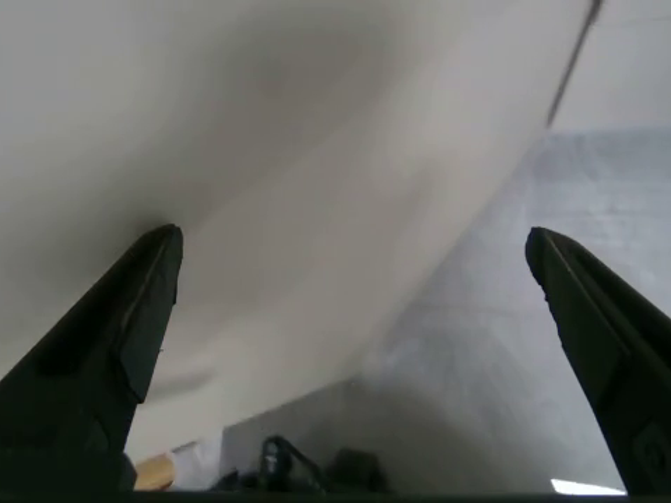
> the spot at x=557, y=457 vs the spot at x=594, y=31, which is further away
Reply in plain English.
I'd go with the spot at x=557, y=457.
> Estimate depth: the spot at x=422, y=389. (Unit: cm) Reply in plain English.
The spot at x=422, y=389 sits about 65.2 cm away.
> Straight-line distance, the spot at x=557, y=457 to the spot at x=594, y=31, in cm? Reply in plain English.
It's about 49.7 cm.
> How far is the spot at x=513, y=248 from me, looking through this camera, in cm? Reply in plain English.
Around 64.7 cm.
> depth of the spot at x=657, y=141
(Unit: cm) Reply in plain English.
59.8 cm or so.
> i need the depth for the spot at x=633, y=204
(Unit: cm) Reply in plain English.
Estimated at 61.1 cm.
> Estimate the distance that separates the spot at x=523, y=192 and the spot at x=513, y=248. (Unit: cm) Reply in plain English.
The distance is about 8.0 cm.
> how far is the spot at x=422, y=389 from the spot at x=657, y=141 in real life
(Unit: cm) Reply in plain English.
Close to 45.0 cm.
